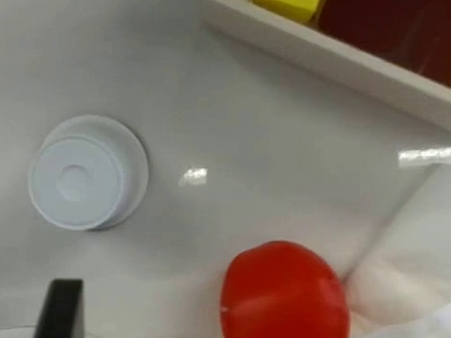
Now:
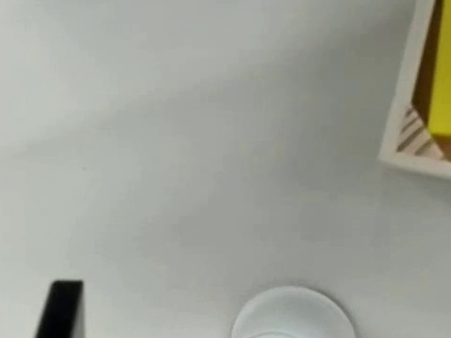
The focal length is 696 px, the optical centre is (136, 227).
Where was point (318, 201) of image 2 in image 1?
[138, 43]
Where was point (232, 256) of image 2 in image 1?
[51, 81]
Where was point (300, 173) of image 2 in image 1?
[127, 14]
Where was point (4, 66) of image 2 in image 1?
out of view
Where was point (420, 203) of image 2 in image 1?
[223, 61]
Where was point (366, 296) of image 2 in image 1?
[163, 136]
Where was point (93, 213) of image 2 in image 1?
out of view
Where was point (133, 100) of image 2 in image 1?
out of view
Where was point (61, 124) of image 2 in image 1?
out of view
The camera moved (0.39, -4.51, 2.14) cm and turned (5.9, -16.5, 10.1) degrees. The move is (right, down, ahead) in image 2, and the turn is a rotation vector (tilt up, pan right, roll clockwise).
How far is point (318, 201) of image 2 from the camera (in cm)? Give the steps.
Match in image 1: (138, 43)
Lens distortion: small
Without the rotation = (138, 43) rotated by (-5.9, 16.5, -10.1) degrees = (314, 97)
Disparity in y = 97 - 201 = -104 px
Pixels from centre = 97 - 227 = -130 px
Depth = (focal length · move down - pixels from centre · move ahead) / disparity = (696 · (-4.51) - (-130) · 2.14) / (-104) = (-3138.96 - (-278.2)) / (-104) = -2860.76 / (-104) = 27.5 cm
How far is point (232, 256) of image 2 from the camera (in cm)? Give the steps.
Match in image 1: (51, 81)
Lens distortion: small
Without the rotation = (51, 81) rotated by (-5.9, 16.5, -10.1) degrees = (234, 154)
Disparity in y = 154 - 256 = -102 px
Pixels from centre = 154 - 227 = -73 px
Depth = (focal length · move down - pixels from centre · move ahead) / disparity = (696 · (-4.51) - (-73) · 2.14) / (-102) = (-3138.96 - (-156.22)) / (-102) = -2982.74 / (-102) = 29.2 cm
